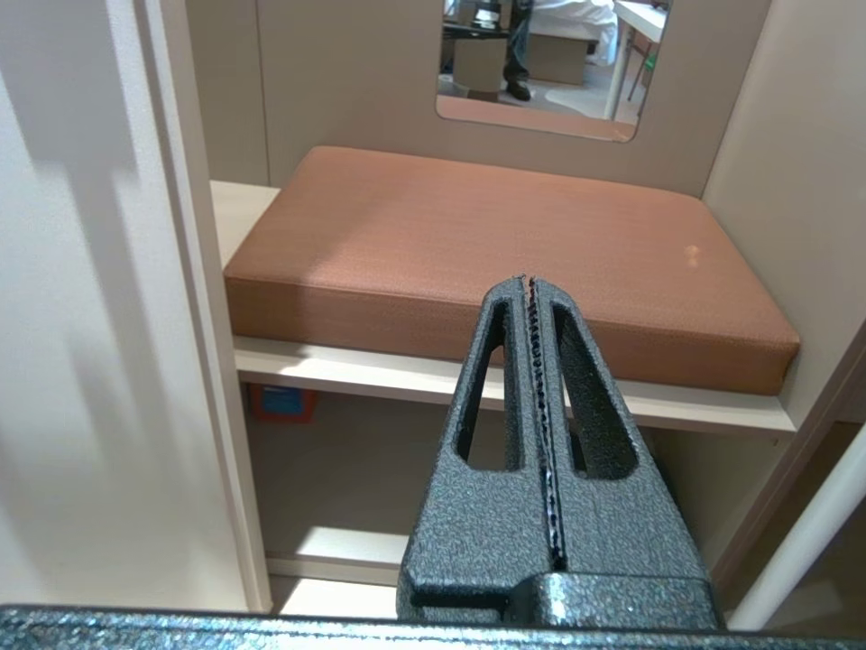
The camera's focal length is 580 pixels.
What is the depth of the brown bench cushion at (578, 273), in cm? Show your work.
True size ≈ 64.3 cm
Endpoints: (247, 236), (768, 295)
Size in pixels = √((768 − 247)² + (295 − 236)²) = 524 px
Depth = focal length × true size ÷ size in pixels = 580 × 64.3 ÷ 524 = 71.2 cm
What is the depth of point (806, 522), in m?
0.652
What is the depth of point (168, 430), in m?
0.559
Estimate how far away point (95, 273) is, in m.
0.462
